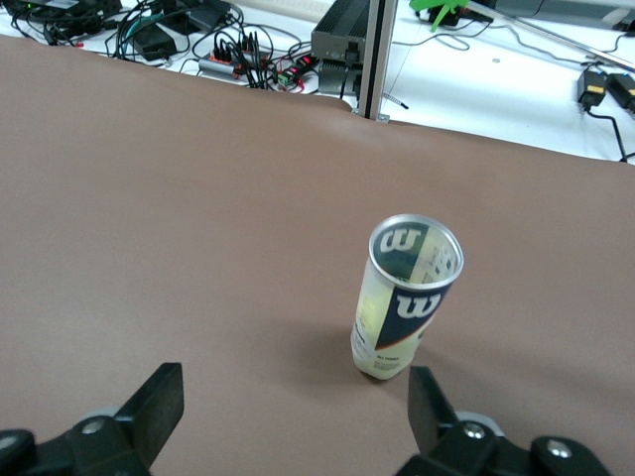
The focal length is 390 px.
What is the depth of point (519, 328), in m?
0.50
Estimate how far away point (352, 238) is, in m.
0.59
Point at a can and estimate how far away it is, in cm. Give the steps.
Position in the image: (415, 255)
Edges: (364, 277), (434, 315)
Apparent span = √((434 − 364)² + (315 − 277)²) = 80 px
Physical span ≈ 7.0 cm
Depth = focal length × physical span ÷ apparent span = 390 × 7.0 ÷ 80 = 34.1 cm
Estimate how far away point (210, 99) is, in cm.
82.8
